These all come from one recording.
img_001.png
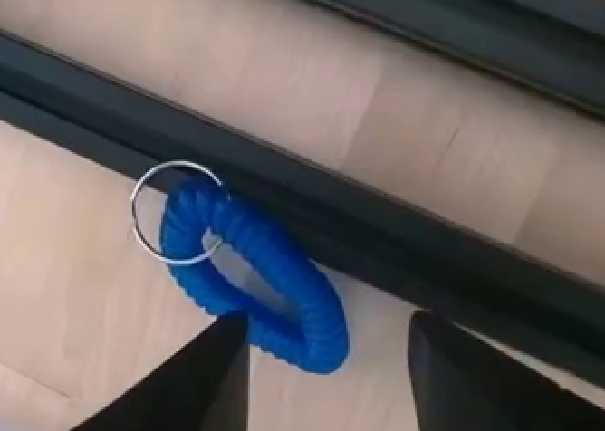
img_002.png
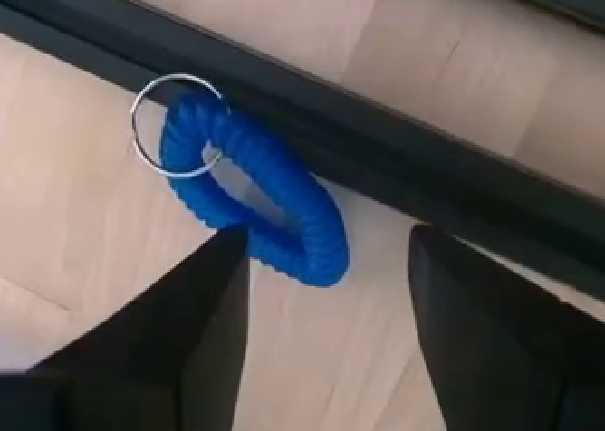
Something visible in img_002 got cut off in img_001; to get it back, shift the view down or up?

down

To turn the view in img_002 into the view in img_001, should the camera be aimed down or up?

up

